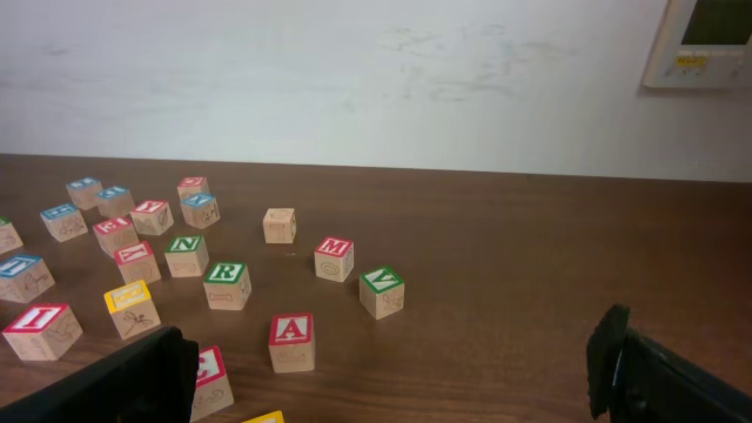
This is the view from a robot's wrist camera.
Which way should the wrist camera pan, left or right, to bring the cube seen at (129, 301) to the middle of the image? left
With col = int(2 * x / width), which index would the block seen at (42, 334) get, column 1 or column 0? column 0
